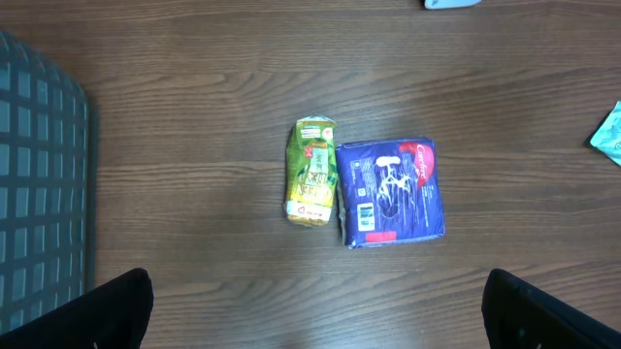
**Question:** If the pale green printed packet at pixel (606, 137) were shoved straight toward the barcode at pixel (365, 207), which way would it slide in the camera's view, left or right?
**Answer:** Left.

**Question:** Which of the barcode or the pale green printed packet at pixel (606, 137) has the larger y coordinate if y increases upward in the image?
**Answer:** The pale green printed packet.

**Question:** Sweeping your eyes right to left across the picture, which one do you see second, the barcode or the pale green printed packet at pixel (606, 137)?
**Answer:** The barcode.

**Question:** If this photo were rotated 180 degrees, which would then sit nearer the bottom edge, the pale green printed packet at pixel (606, 137) or the barcode?
**Answer:** The pale green printed packet.

